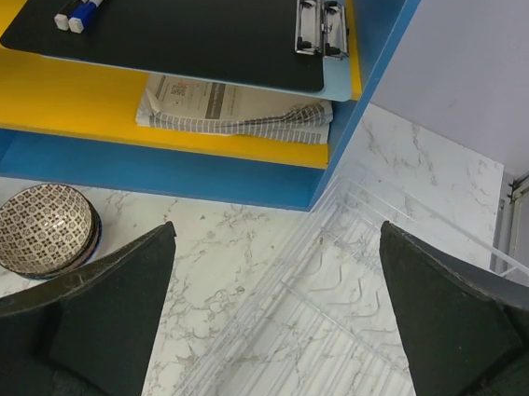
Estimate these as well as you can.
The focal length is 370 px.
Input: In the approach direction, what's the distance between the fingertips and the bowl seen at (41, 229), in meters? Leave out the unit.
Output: 0.173
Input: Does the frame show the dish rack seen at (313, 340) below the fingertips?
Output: yes
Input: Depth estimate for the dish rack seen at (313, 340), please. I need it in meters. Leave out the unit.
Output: 0.509
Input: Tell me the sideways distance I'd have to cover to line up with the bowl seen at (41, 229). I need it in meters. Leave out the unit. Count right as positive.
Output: -0.299
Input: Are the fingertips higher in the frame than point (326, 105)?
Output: no
